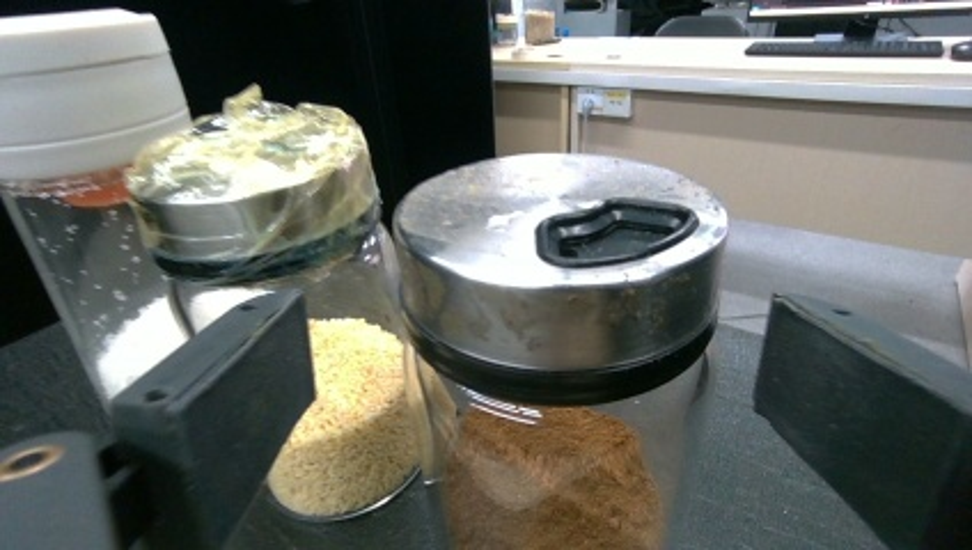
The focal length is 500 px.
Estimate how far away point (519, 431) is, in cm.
7.8
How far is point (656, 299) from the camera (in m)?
0.065
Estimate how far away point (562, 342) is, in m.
0.066
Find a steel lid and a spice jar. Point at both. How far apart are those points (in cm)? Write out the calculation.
Steel lid: pixel (576, 280), depth ≈ 6.3 cm
Spice jar: pixel (505, 372), depth ≈ 7.0 cm
Difference across the image ≈ 1.6 cm
Depth difference = 7.0 − 6.3 = 0.7 cm
Straight-line distance = √(difference across the image² + depth difference²) = √(1.6² + 0.7²) = 1.7 cm
